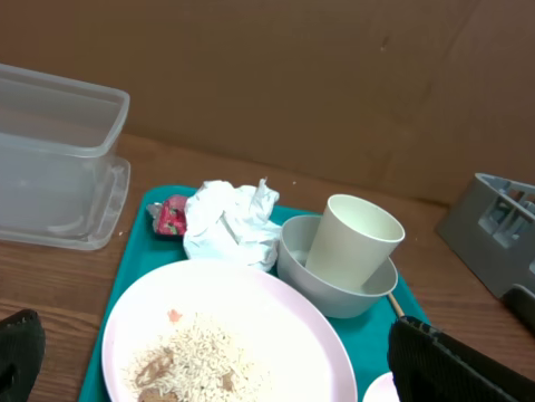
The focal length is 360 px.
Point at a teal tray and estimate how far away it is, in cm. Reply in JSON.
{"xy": [152, 251], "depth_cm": 36.4}
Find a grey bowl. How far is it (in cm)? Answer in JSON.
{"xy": [342, 303], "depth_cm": 32.8}
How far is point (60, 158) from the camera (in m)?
0.29
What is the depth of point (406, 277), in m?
0.44
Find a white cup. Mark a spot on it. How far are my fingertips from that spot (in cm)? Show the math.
Where the fingertips would meet: pixel (215, 330), depth ≈ 9.5 cm
White cup: pixel (340, 241), depth ≈ 32.7 cm
Ahead = object depth - fingertip depth = 32.7 - 9.5 = 23.2 cm
Right of the fingertips ≈ 11.1 cm
Down from the fingertips ≈ 0.2 cm
Straight-line distance = √(ahead² + right² + down²) = √(23.2² + 11.1² + 0.2²) = 25.7 cm
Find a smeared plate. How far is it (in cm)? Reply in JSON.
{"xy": [229, 290], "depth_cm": 33.2}
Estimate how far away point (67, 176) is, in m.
0.30
